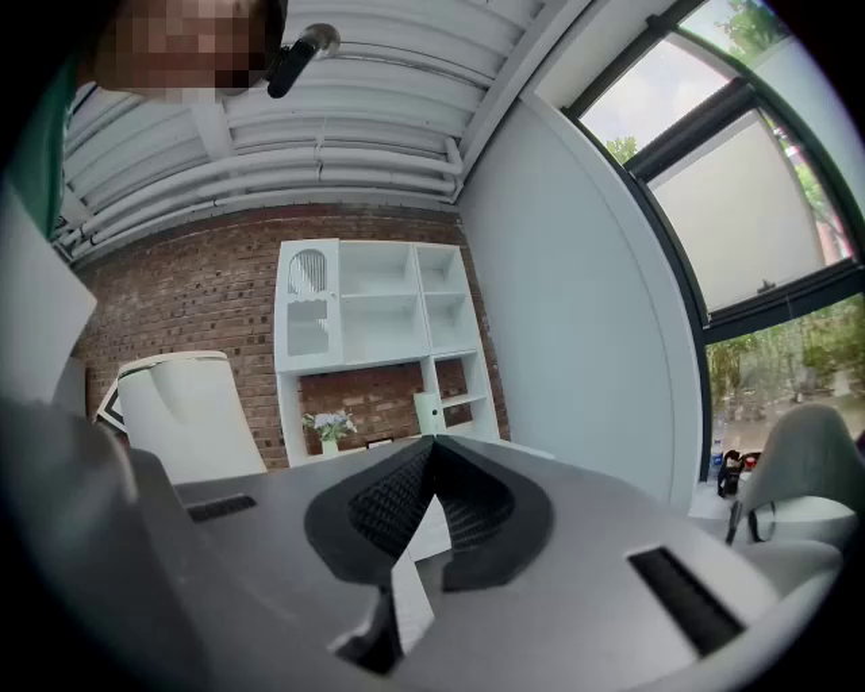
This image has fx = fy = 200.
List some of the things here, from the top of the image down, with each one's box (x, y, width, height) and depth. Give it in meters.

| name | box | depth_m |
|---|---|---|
| white shelf cabinet | [274, 239, 225, 225] | 0.886 |
| flower bouquet | [303, 411, 54, 43] | 0.784 |

